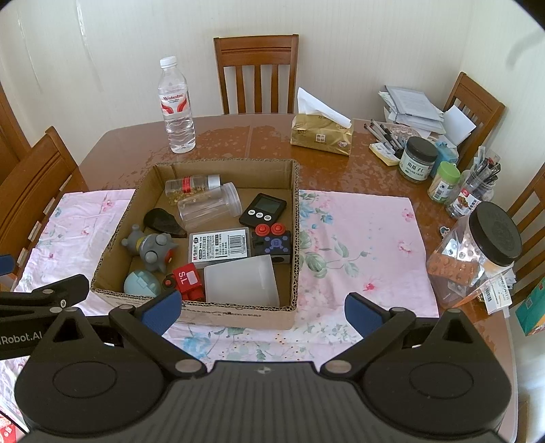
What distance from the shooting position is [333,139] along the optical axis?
1.596 feet

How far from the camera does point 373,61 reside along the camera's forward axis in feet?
3.14

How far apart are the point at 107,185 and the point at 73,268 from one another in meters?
0.22

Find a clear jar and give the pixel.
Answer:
[207, 204]

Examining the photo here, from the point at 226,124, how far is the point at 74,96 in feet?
4.23

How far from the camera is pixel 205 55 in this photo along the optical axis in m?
0.98

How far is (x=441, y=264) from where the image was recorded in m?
0.32

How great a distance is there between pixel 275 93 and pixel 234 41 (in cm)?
33.5

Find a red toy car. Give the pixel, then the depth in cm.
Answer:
[186,281], 30.0 cm

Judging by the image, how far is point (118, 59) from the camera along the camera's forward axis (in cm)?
92.5

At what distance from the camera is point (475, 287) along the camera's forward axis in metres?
0.26

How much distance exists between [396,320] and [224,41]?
4.037 feet

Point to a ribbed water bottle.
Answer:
[175,105]

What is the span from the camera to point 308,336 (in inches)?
11.66

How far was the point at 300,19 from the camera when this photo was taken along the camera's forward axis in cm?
82.8

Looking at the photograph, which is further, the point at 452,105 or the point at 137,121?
the point at 137,121

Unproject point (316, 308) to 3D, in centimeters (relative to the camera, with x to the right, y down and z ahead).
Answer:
(6.7, 9.7, 31.7)

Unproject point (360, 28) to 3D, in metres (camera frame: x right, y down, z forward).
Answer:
(0.444, -0.958, 0.825)

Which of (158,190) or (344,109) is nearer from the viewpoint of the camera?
(158,190)

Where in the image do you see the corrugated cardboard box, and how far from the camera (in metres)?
(238, 315), 0.258 metres

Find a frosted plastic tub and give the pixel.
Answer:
(241, 281)

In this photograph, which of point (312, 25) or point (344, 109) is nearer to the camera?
point (312, 25)
